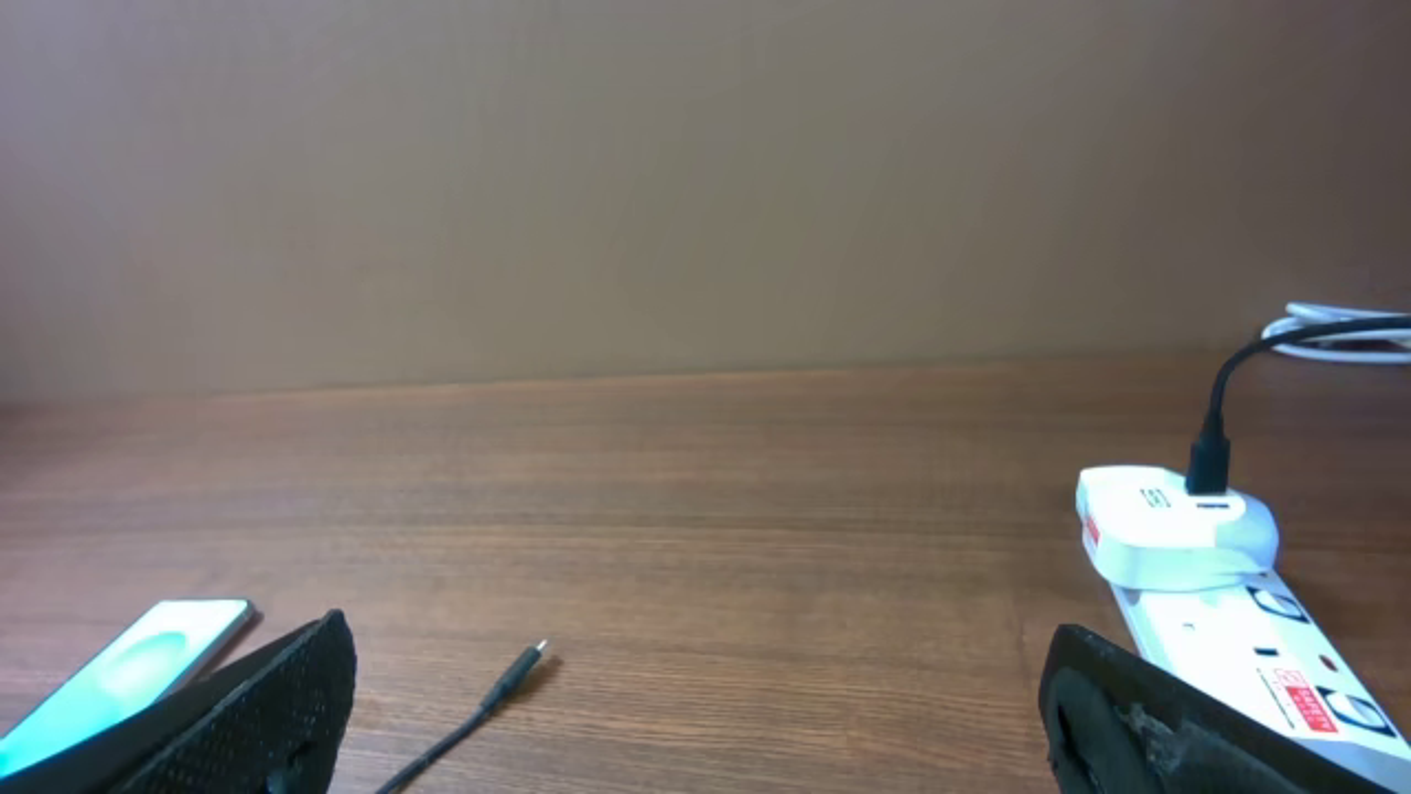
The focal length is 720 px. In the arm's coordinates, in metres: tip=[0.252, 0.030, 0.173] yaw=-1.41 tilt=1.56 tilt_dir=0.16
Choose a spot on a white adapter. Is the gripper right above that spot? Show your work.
White adapter: at (1169, 539)
Spot straight below the gripper: below the image
Error right in the image ≈ 0.181 m
Error up in the image ≈ 0.171 m
Image right, in the arm's axes = (cos(yaw), sin(yaw)) = (cos(-1.41), sin(-1.41)) = (0.160, -0.987)
Image up, in the arm's axes = (-sin(yaw), cos(yaw)) = (0.987, 0.160)
Move = error right × image right + error up × image up = 0.181 × (0.160, -0.987) + 0.171 × (0.987, 0.160) = (0.198, -0.151) m
Target = tip + move = (0.252, 0.030) + (0.198, -0.151) = (0.450, -0.121) m
Distance to move = √(0.198² + (-0.151)²) = 0.249 m
Lined up (within 0.02 m)? 0.249 ≥ 0.02, so no
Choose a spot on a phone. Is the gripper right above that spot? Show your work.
Phone: at (179, 636)
Spot straight below the gripper: below the image
Error right in the image ≈ -0.311 m
Error up in the image ≈ 0.223 m
Image right, in the arm's axes = (cos(yaw), sin(yaw)) = (cos(-1.41), sin(-1.41)) = (0.160, -0.987)
Image up, in the arm's axes = (-sin(yaw), cos(yaw)) = (0.987, 0.160)
Move = error right × image right + error up × image up = -0.311 × (0.160, -0.987) + 0.223 × (0.987, 0.160) = (0.170, 0.343) m
Target = tip + move = (0.252, 0.030) + (0.170, 0.343) = (0.422, 0.373) m
Distance to move = √(0.170² + 0.343²) = 0.383 m
Lined up (within 0.02 m)? 0.383 ≥ 0.02, so no
